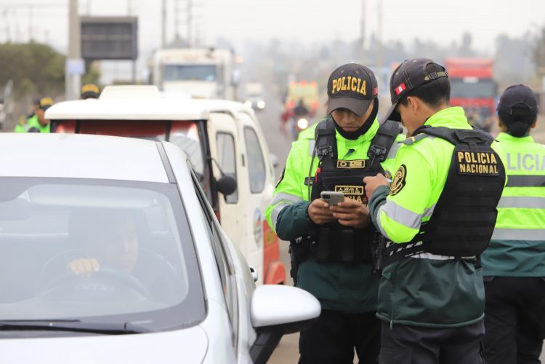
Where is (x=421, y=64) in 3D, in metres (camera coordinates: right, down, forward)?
(0.58, -0.45, 3.75)

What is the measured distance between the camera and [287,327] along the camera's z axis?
3.23 meters

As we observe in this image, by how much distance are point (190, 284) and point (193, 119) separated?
3310mm

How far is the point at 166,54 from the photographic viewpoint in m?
29.0

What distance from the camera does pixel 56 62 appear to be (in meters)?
49.2

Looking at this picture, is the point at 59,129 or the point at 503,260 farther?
the point at 59,129

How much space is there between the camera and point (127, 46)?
3253 cm

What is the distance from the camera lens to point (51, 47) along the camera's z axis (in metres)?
50.9

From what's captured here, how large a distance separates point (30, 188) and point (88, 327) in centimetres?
77

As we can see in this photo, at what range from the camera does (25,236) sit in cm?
343

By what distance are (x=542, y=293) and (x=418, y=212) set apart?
1840 mm

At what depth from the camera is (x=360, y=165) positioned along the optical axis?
414cm

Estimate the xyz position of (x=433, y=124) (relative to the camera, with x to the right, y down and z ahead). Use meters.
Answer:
(0.62, -0.22, 3.71)

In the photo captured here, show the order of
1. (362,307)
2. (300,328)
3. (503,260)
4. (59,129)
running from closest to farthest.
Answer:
(300,328) < (362,307) < (503,260) < (59,129)

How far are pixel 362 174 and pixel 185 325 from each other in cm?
142

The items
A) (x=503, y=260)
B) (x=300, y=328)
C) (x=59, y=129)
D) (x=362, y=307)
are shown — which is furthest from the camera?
(x=59, y=129)

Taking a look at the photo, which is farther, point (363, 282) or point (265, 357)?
point (363, 282)

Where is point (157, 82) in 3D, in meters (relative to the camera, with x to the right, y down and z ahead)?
(-3.42, -2.94, 28.75)

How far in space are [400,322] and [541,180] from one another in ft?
5.79

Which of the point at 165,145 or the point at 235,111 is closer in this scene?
the point at 165,145

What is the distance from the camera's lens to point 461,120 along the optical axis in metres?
3.76

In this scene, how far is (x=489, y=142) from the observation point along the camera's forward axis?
3734 mm

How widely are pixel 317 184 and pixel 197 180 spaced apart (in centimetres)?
53
